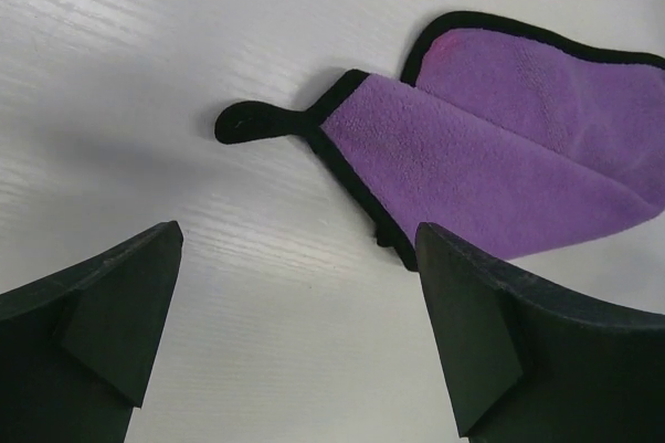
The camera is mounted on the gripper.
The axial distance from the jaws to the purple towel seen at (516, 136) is 0.103 metres.
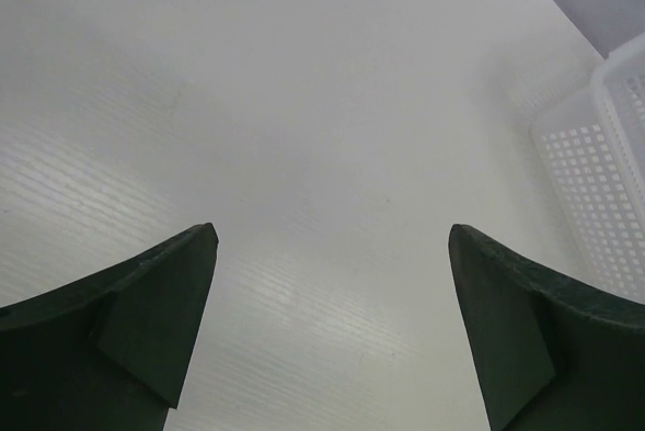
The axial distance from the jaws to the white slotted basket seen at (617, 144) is 0.193 metres.
